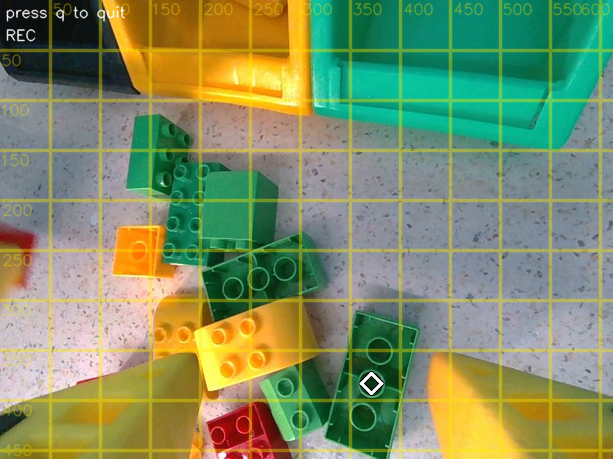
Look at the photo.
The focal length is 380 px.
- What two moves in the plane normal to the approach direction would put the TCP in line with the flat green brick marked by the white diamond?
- Right 3.0 centimetres, then down 7.5 centimetres.
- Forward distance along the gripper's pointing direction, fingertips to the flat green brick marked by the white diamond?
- 6.4 centimetres.
